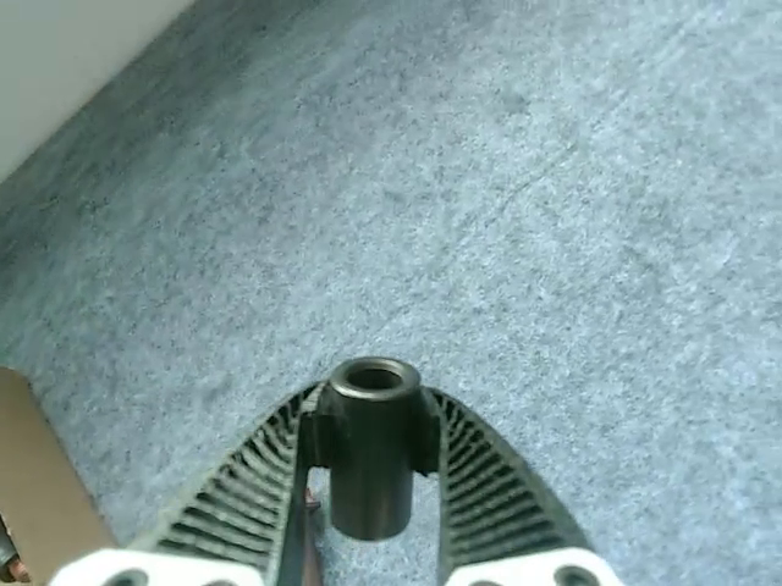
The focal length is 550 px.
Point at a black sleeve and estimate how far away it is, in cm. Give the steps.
Location: (369, 452)
Endpoints: (375, 358), (375, 540)
Size in the image = 540 - 358 = 182 px
Physical size ~ 3.8 cm
Distance from the camera = focal length * physical size / size in the image = 550 * 3.8 / 182 = 11.5 cm
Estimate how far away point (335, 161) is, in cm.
29.7
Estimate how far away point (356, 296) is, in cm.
25.9
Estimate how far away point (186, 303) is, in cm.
29.1
